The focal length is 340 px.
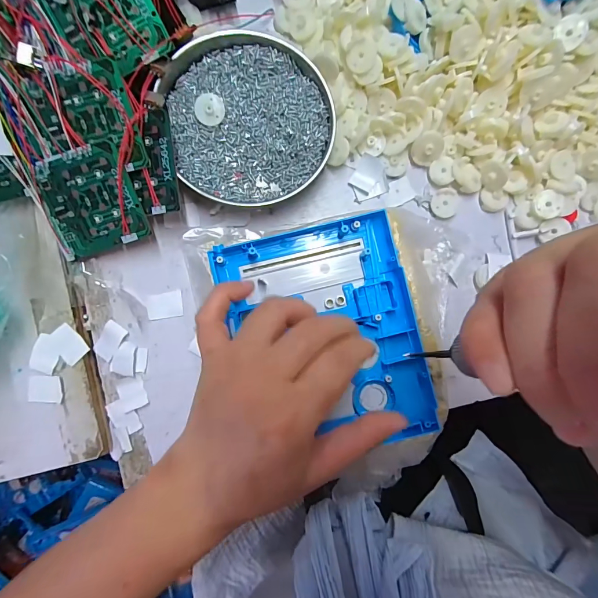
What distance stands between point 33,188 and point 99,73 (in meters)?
0.10

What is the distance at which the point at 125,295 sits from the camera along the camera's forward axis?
28.5 centimetres

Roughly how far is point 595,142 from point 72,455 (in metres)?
0.49

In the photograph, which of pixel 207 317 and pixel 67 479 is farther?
pixel 67 479

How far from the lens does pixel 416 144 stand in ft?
0.93

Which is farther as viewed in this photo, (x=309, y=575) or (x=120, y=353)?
(x=120, y=353)

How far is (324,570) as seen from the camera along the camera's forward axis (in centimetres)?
19.3

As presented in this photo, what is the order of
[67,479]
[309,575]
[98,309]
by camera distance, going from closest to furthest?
[309,575] < [98,309] < [67,479]

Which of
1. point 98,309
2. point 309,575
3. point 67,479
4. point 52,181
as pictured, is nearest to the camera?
point 309,575

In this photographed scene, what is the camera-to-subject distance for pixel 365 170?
0.29 m

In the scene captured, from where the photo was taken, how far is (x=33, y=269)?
0.27m

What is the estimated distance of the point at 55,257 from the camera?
272 mm

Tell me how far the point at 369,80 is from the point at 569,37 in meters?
0.15

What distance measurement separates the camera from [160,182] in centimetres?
25.4

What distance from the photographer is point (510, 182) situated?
0.929ft

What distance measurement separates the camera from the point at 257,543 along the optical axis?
30.5 centimetres

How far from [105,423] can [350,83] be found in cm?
34.1

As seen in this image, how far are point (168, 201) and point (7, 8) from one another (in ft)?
0.51

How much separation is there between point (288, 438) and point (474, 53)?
31.1 centimetres

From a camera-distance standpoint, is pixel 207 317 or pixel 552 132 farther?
pixel 552 132

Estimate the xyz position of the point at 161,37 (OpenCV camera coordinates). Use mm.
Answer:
(-97, -185, 244)

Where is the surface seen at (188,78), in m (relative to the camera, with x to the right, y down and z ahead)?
(-0.088, -0.175, 0.273)

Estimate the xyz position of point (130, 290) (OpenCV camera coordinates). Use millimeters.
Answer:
(-140, -7, 286)
